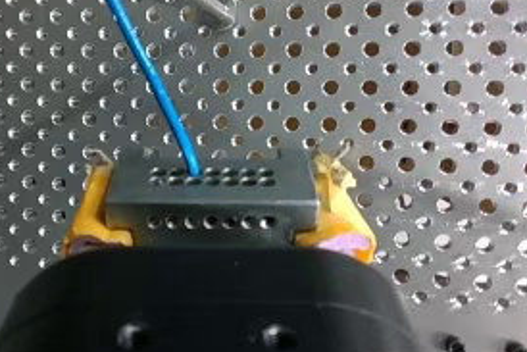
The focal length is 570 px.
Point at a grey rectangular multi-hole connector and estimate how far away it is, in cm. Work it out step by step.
Location: (249, 204)
Edges: (105, 205), (317, 195)
Span in the image = sqrt((317 - 105)^2 + (205 - 195)^2) = 212 px
Physical span ≈ 4.3 cm
Depth = focal length * physical span / span in the image = 570 * 4.3 / 212 = 11.6 cm
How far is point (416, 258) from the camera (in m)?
0.308
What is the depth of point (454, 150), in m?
0.297
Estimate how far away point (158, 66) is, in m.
0.330
